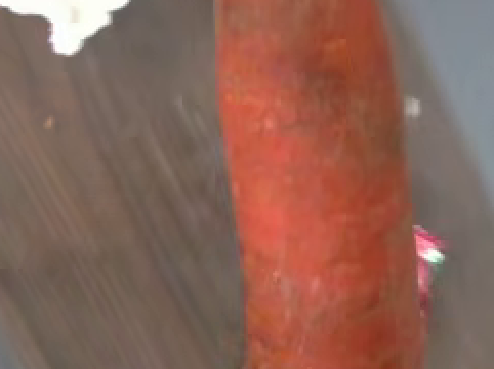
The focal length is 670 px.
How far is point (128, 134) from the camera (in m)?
0.210
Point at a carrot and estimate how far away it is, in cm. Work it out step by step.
Position in the image: (308, 83)
Edges: (241, 249), (410, 238)
Size in the image = √((410 − 241)² + (249 − 238)²) = 169 px
Actual size ≈ 2.2 cm
Distance from the camera = focal length × actual size / size in the image = 670 × 2.2 / 169 = 8.7 cm
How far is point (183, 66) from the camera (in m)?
0.216
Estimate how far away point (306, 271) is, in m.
0.082
